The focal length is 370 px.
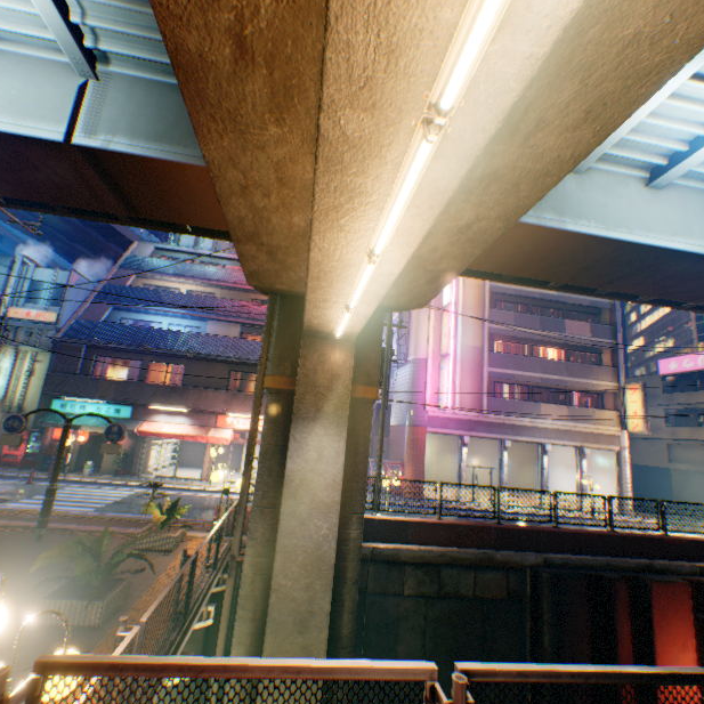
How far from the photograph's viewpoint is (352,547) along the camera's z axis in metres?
9.70

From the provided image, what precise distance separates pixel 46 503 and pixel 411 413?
62.1 feet

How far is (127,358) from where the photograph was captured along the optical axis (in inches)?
887

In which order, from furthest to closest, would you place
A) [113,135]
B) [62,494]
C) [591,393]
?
[591,393]
[62,494]
[113,135]

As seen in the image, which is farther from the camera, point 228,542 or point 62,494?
point 62,494

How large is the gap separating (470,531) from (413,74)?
13479mm

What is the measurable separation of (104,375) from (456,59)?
2567 cm

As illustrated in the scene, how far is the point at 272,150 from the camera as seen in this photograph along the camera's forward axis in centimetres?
441

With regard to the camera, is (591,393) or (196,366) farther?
(591,393)

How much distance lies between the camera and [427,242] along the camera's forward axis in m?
6.16

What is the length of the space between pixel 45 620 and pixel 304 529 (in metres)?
5.06

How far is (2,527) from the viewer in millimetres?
10258

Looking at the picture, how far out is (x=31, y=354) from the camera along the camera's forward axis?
2311 cm

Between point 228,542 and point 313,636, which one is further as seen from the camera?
point 228,542

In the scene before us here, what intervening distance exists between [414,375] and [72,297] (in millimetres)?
23734

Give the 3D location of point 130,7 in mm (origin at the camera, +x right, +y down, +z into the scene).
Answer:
(-3121, -4857, 5149)

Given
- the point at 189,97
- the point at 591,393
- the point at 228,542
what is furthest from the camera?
the point at 591,393

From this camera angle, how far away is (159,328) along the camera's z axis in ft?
75.3

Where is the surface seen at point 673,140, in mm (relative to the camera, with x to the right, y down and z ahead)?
(5808, -3807, 6654)

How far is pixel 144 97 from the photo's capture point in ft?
20.2

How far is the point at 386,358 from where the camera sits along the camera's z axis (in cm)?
1410

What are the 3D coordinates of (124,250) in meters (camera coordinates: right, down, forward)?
(-30.56, -13.66, 48.99)

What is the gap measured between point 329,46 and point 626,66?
2557 millimetres
